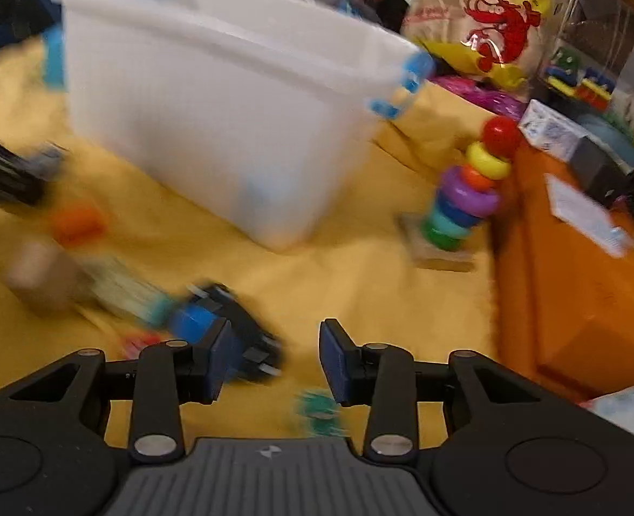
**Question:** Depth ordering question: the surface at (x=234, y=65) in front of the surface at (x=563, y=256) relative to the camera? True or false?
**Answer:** True

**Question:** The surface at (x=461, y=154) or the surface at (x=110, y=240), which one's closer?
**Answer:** The surface at (x=110, y=240)

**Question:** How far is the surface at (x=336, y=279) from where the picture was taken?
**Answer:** 0.272m

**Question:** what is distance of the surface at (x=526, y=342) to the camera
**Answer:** 0.244m

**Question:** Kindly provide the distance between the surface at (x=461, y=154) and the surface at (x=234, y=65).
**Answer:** 0.258m

